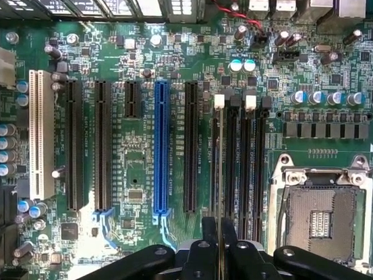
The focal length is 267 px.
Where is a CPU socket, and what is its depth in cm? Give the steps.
Location: (319, 216)
Endpoints: (268, 213), (372, 214)
Apparent span = sqrt((372 - 268)^2 + (214 - 213)^2) = 104 px
Physical span ≈ 7.8 cm
Distance = focal length * physical span / apparent span = 267 * 7.8 / 104 = 20.0 cm
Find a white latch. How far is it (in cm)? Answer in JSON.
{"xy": [218, 101], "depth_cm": 17.0}
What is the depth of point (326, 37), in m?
0.188
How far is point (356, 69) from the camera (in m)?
0.190
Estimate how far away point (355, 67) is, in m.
0.190
